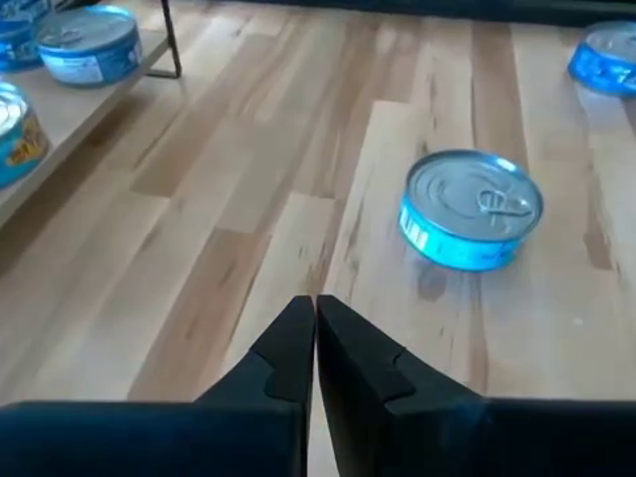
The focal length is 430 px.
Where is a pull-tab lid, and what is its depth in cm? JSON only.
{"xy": [471, 210], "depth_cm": 27.0}
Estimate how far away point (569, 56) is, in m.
0.458
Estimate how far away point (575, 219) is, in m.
0.304
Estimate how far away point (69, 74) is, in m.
0.350
